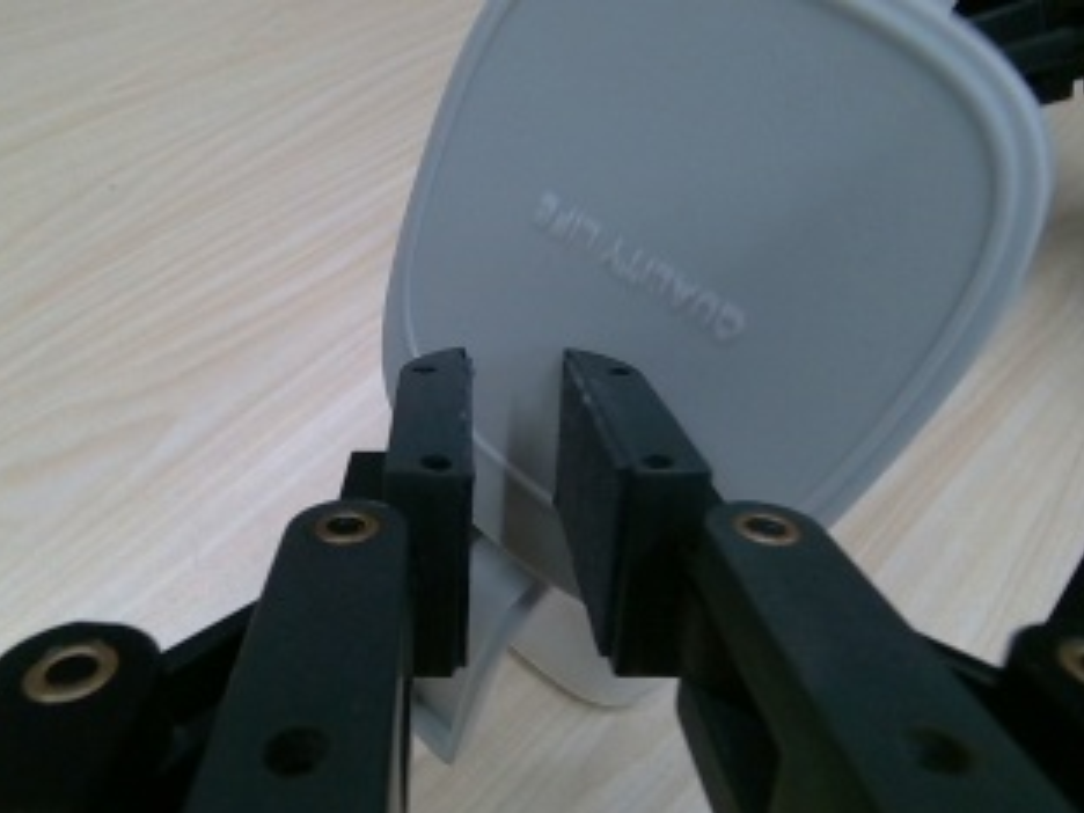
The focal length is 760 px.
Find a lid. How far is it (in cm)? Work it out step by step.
Pixel: (727, 203)
Edges: (390, 293), (1012, 293)
Size in pixels = 1012 - 390 = 622 px
Actual size ≈ 9.0 cm
Distance from the camera = focal length * actual size / size in pixels = 760 * 9.0 / 622 = 11.0 cm
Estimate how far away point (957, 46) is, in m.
0.095
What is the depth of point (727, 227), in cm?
11.2
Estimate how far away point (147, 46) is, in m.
0.392
